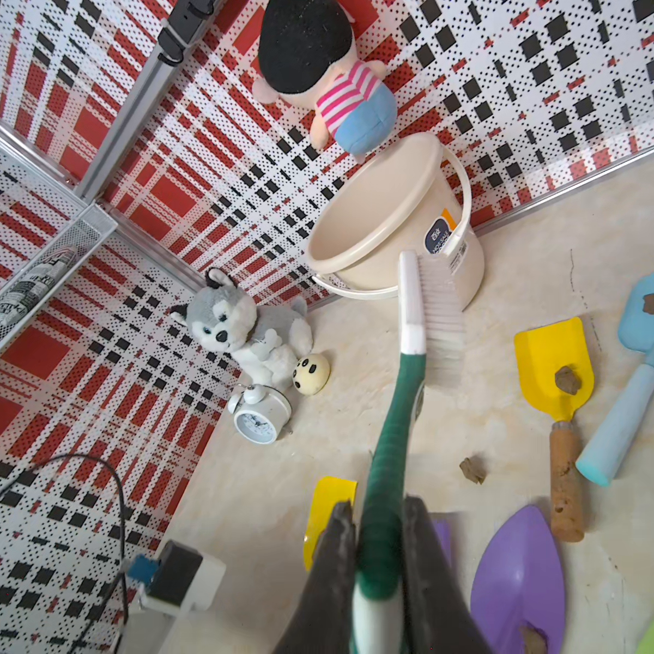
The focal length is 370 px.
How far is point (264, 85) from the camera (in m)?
0.432
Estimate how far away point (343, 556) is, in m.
0.074
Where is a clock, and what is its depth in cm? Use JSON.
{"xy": [260, 410], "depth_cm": 57.2}
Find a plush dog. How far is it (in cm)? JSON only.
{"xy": [264, 334], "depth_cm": 65.3}
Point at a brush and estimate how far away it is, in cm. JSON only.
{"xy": [431, 312], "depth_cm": 17.2}
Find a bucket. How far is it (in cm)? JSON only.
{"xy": [413, 223], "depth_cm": 39.9}
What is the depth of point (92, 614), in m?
0.627
